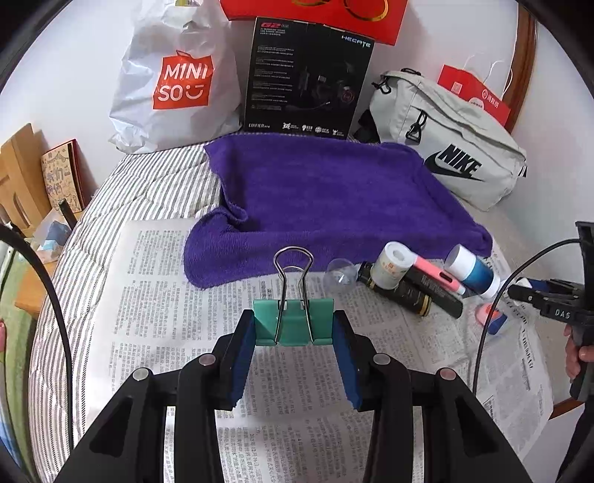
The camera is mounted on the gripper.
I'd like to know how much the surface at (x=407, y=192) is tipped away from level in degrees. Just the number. 2
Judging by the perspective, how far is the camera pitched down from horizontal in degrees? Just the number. 46
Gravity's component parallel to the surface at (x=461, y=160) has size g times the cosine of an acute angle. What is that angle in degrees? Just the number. 12
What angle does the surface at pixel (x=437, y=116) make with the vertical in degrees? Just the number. 32
